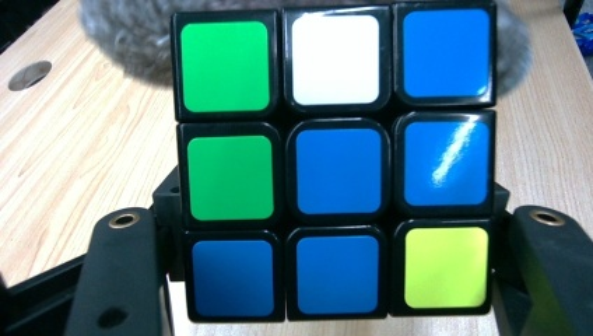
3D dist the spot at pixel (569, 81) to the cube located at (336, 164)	9 in.
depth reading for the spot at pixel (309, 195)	3 in.
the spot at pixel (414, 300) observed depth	3 in.
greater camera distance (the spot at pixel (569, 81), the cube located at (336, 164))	The spot at pixel (569, 81).
